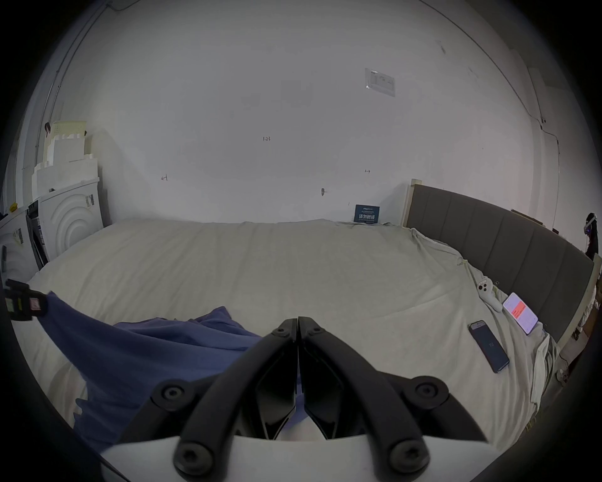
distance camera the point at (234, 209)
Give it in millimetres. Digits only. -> 968
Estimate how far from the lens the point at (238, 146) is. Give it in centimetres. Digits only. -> 84.1
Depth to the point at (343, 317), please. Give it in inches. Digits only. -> 13.8
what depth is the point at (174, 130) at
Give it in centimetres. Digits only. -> 73.2
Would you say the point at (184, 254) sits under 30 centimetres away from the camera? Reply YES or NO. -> NO
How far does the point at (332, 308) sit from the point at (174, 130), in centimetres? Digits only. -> 118.5
